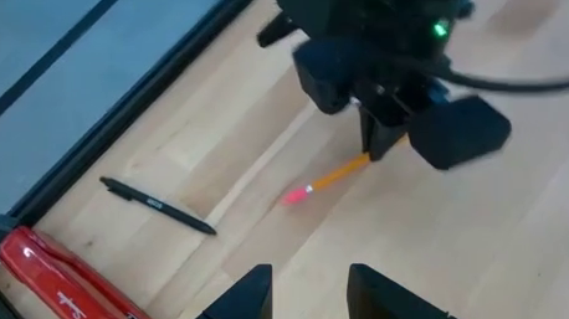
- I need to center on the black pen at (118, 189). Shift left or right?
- Should be left.
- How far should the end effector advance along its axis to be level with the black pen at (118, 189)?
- 0.315 m in the pointing direction.
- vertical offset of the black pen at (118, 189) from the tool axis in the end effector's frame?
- It's 0.060 m down in the gripper's frame.
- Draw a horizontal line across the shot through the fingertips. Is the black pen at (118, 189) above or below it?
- In the shot, the black pen at (118, 189) is above the fingertips.
